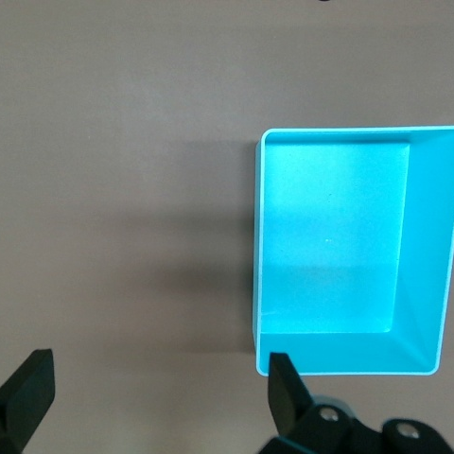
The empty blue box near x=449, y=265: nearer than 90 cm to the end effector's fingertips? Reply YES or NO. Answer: YES.
